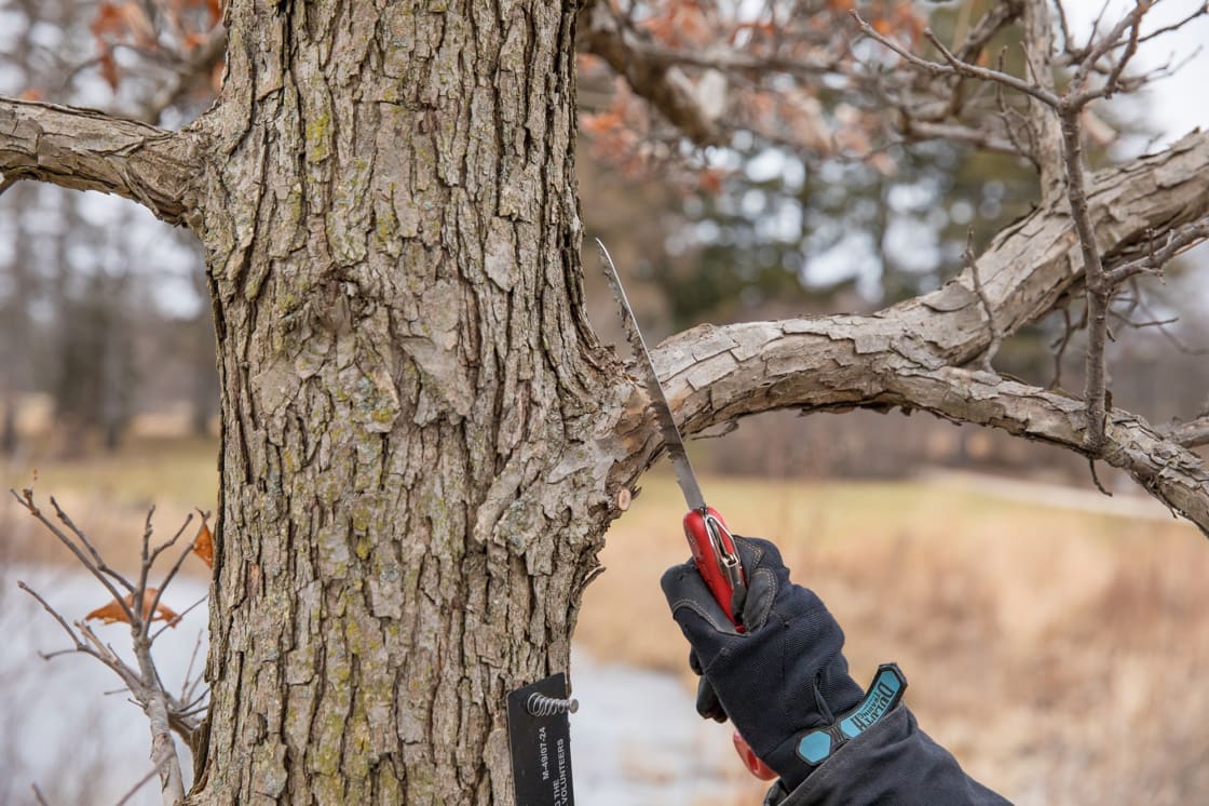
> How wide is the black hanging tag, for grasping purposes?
About 40 mm.
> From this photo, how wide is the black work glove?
About 105 mm.
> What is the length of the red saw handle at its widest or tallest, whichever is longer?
About 193 mm.
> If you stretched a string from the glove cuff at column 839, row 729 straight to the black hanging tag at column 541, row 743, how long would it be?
About 206 mm.
